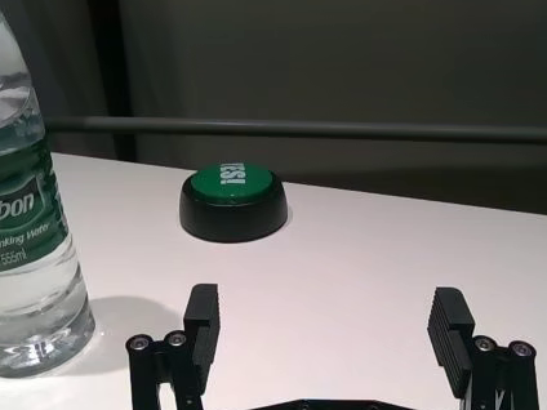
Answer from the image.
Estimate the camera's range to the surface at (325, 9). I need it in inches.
About 32.3 inches.
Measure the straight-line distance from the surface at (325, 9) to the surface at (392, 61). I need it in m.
Best guess: 0.136 meters.
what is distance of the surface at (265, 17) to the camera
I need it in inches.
Somewhere near 33.1 inches.
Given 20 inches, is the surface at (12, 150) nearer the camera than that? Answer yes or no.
yes
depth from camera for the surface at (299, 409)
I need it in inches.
4.4 inches from the camera.
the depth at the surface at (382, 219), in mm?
Somewhere near 410 millimeters.
